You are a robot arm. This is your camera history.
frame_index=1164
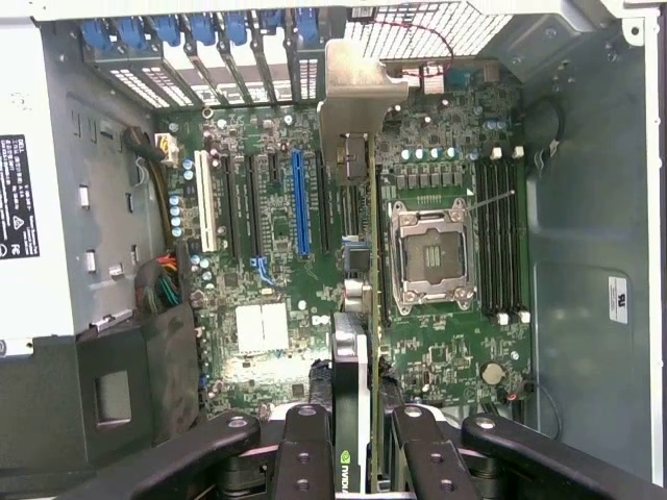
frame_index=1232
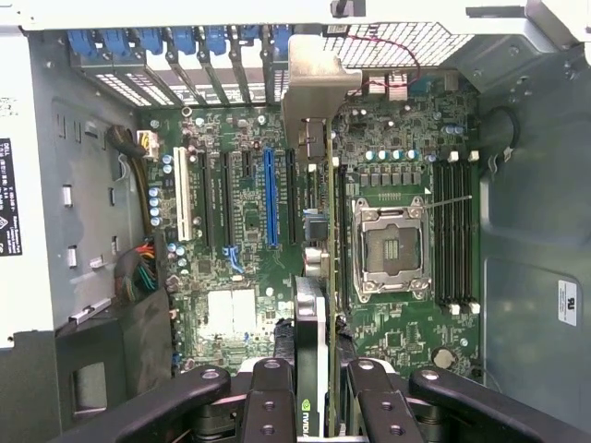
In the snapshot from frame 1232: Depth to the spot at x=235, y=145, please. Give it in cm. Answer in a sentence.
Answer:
It's 34.5cm away.
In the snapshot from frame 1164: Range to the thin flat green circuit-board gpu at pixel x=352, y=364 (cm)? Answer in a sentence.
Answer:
It's roughly 13.5cm from the lens.
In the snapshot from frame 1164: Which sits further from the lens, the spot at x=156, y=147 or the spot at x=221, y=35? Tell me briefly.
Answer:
The spot at x=156, y=147.
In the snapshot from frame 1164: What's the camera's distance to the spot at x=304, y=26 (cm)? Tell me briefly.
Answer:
About 24.1cm from the camera.
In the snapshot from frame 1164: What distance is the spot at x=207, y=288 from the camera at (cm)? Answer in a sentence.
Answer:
The spot at x=207, y=288 sits about 36.5cm away.
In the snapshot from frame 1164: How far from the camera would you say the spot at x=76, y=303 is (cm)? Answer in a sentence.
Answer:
The spot at x=76, y=303 sits about 22.4cm away.
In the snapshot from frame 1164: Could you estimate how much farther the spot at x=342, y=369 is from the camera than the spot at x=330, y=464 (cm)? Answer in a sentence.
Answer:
The gap is 5.3cm.
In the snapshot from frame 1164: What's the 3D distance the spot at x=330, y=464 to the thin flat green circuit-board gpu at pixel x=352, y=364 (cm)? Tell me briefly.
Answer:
Best guess: 5.5cm.
